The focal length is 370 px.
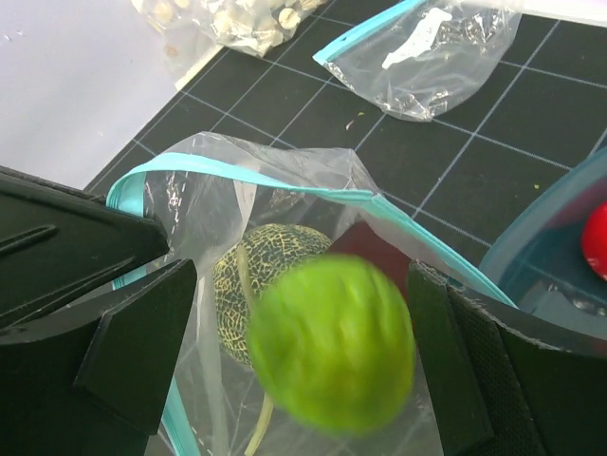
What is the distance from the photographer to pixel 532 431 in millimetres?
71

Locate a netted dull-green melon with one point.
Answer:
(253, 271)

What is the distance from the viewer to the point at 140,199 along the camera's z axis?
132 mm

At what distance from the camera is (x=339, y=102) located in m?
0.48

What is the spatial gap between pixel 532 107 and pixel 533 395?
0.41 meters

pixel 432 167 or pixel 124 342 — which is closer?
pixel 124 342

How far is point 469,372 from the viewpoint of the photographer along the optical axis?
0.309 feet

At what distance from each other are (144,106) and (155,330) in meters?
0.56

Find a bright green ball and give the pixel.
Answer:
(333, 347)

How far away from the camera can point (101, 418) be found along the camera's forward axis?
0.08 m

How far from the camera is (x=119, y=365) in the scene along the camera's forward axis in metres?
0.09

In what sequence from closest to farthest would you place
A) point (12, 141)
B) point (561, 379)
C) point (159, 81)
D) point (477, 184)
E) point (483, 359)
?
point (561, 379) → point (483, 359) → point (477, 184) → point (12, 141) → point (159, 81)

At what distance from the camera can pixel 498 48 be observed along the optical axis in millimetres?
415

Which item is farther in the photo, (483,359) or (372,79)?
(372,79)

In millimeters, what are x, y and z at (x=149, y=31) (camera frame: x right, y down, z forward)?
(-235, -295, 555)

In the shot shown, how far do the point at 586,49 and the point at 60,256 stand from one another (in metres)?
0.52

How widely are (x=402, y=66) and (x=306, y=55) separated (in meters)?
0.15

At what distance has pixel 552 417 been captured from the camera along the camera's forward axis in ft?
0.21

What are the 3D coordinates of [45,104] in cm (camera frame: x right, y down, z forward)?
(-35.9, -16.9, 50.7)
